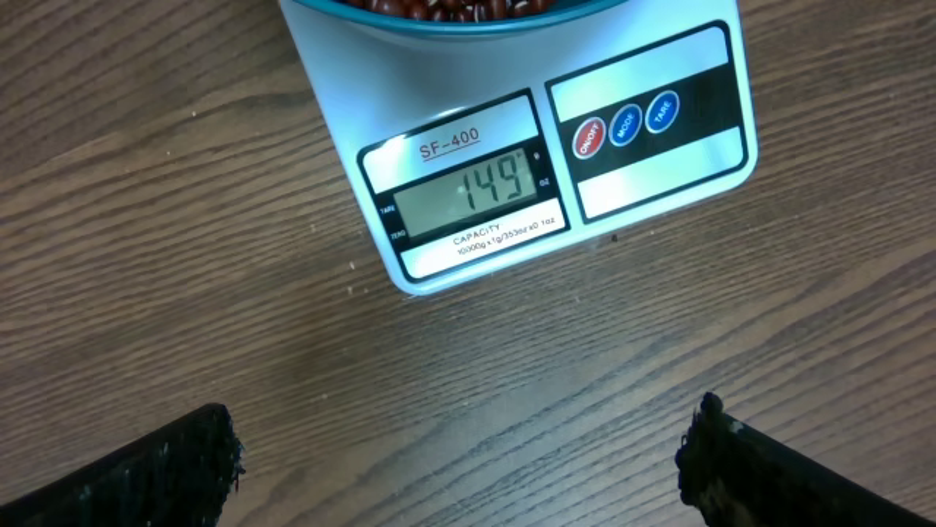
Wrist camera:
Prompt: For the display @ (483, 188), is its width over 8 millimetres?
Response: yep

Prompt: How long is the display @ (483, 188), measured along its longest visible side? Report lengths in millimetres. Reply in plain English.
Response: At its longest, the display @ (483, 188) measures roughly 51 millimetres.

